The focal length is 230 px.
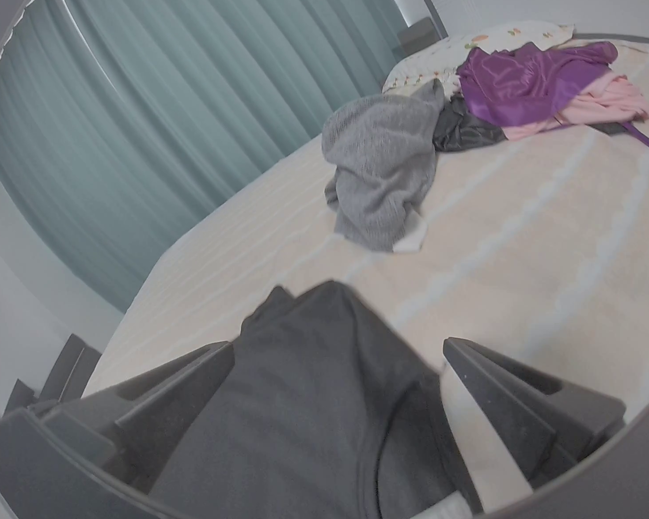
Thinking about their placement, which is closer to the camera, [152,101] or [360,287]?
[360,287]

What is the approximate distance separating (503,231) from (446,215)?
6.2 cm

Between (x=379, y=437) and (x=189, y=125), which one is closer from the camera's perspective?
(x=379, y=437)

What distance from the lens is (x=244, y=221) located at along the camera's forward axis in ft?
1.993

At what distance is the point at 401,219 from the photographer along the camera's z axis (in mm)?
201

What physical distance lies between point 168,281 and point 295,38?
1.371 metres

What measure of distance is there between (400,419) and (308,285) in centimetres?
17.1

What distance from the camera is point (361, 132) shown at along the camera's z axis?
243 millimetres

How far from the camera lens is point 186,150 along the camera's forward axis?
1.186 meters

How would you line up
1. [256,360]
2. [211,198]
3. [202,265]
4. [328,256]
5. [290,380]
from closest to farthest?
[290,380] → [256,360] → [328,256] → [202,265] → [211,198]

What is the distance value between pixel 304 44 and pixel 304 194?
1.160 meters

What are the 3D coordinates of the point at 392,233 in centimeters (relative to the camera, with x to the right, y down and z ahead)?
(6.2, -2.3, 20.4)

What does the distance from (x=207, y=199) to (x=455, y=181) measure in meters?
1.516

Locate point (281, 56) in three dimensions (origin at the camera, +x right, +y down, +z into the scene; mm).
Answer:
(-256, -1117, 970)

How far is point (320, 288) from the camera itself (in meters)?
0.224

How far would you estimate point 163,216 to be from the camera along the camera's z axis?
1.413m

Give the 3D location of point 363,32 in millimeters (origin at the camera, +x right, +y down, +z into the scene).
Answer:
(228, -1364, 968)

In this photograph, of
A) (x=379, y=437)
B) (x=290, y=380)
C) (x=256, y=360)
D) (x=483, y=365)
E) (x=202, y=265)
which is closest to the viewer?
(x=483, y=365)

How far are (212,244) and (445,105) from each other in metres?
0.676

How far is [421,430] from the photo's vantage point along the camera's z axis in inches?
4.16

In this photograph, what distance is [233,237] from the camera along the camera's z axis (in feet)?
1.864

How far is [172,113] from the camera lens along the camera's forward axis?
1039 millimetres

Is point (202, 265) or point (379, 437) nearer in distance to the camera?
point (379, 437)
